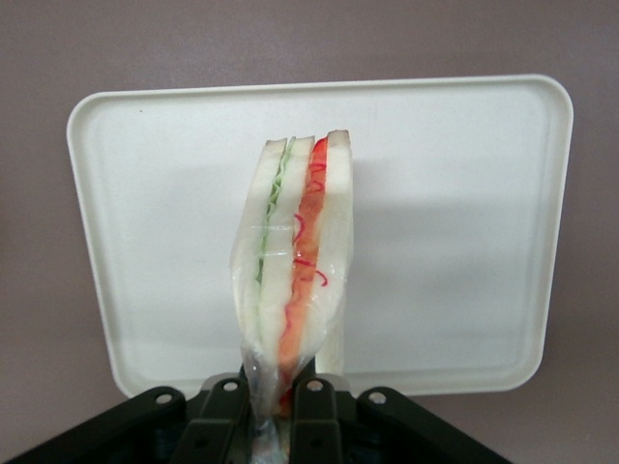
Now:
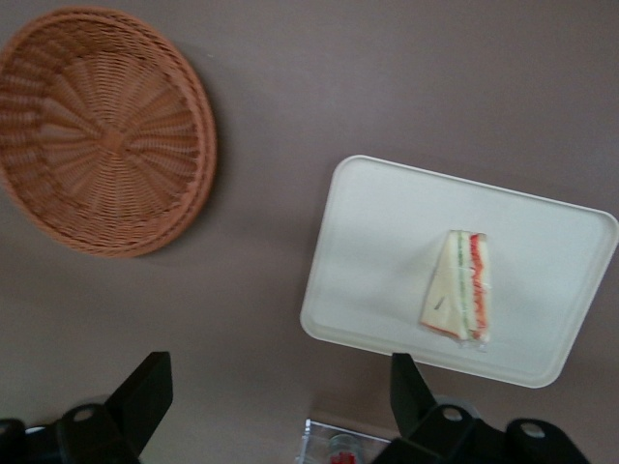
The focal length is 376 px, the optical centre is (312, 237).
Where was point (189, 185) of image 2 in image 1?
out of view
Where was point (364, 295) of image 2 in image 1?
[202, 320]
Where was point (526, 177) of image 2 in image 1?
[391, 53]
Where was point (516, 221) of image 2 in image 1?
[400, 134]
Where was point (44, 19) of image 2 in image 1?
out of view
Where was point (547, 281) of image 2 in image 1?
[482, 219]
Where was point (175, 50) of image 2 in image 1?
out of view
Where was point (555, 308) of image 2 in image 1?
[507, 259]
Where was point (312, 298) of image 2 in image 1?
[126, 345]
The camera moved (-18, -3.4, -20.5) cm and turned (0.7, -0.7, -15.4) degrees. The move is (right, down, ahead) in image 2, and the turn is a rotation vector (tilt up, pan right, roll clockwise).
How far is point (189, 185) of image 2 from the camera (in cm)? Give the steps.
Match in image 1: out of view, so can't triangulate
Depth: about 49.3 cm
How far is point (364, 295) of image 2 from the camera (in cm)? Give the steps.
Match in image 1: (202, 320)
Lens distortion: small
Without the rotation = (202, 320) rotated by (-0.7, 0.7, 15.4) degrees = (188, 293)
Shift in x = 188 - 364 = -176 px
Pixels from centre = 188 - 312 = -124 px
Depth = (focal length * move right - pixels from centre * move ahead) / shift = (376 * (-18) - (-124) * (-20.5)) / (-176) = (-6768 - 2542) / (-176) = -9310 / (-176) = 52.9 cm
